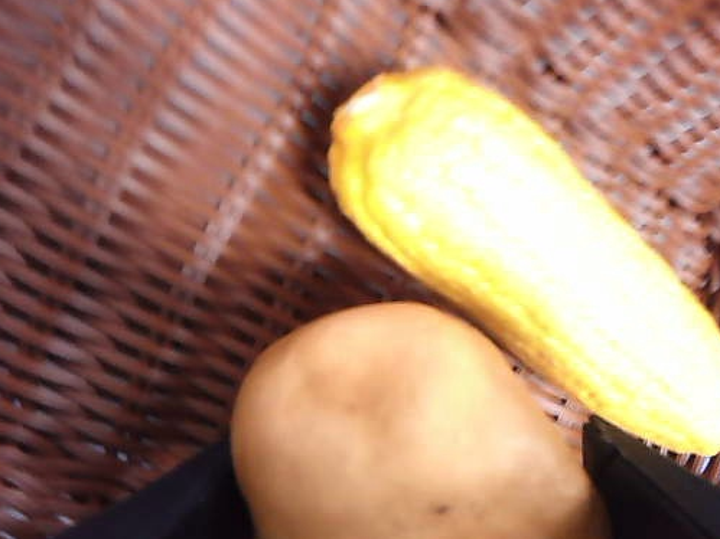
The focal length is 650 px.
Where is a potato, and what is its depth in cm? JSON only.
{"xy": [430, 518], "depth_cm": 9.8}
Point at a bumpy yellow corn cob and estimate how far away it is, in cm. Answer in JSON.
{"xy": [455, 183], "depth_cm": 12.8}
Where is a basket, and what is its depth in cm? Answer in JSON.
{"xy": [150, 225], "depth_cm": 15.1}
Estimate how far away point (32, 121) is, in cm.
13.9
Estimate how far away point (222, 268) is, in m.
0.16
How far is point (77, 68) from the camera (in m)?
0.14
